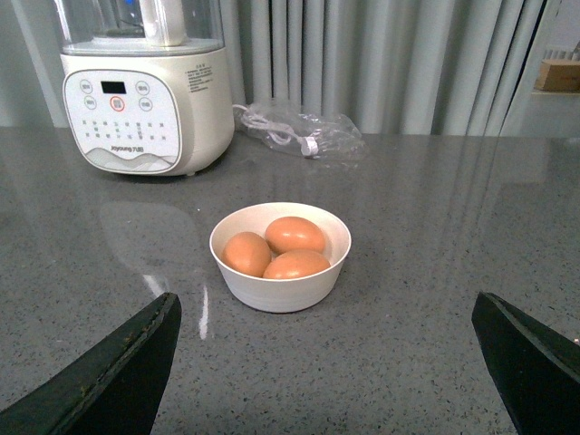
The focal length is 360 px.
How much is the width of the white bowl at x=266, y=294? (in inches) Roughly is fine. Approximately 4 inches
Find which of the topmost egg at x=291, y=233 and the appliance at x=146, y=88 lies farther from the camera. The appliance
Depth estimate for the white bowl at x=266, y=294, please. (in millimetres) Approximately 273 millimetres
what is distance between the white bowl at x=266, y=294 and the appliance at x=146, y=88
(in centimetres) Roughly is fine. Approximately 31 centimetres
